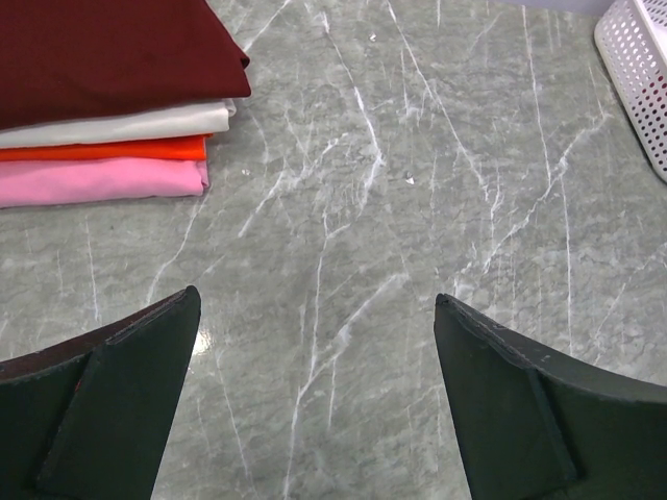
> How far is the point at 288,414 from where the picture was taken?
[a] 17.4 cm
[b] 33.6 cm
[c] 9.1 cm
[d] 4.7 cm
b
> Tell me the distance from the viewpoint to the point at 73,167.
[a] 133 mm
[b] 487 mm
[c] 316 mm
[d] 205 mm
c
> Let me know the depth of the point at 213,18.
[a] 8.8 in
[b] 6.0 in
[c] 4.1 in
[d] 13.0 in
d
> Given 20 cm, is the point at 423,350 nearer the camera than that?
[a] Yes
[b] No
b
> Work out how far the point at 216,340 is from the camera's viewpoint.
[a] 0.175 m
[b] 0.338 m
b
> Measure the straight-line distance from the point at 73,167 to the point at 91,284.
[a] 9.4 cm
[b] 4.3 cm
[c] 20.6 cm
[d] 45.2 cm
a
